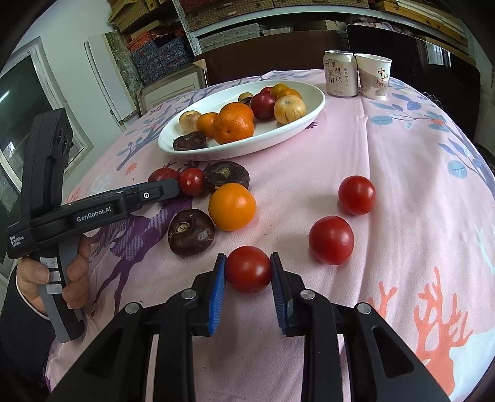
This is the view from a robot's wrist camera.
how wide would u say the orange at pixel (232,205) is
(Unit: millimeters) My estimate is 35 mm.
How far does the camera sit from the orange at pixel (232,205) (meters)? Its depth is about 0.134 m.
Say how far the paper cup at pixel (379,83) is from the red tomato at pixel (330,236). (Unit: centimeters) roughly 31.7 cm
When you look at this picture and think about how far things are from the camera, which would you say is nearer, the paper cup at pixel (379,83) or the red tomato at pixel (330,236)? The red tomato is in front.
